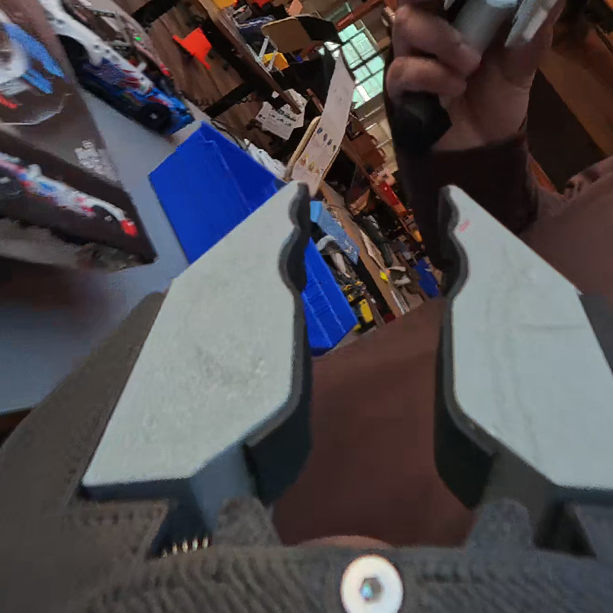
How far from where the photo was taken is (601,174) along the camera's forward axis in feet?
1.239

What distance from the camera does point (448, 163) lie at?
1.075 ft

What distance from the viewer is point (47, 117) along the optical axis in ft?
1.200

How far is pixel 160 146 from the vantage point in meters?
0.757

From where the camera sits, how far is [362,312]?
1523 mm

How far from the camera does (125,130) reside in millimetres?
681
